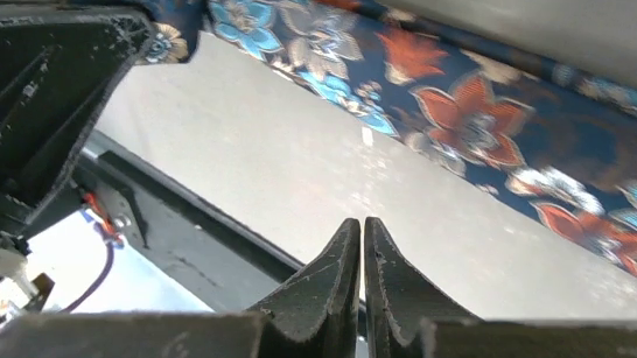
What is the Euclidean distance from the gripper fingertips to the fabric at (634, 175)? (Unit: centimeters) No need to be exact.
8 cm
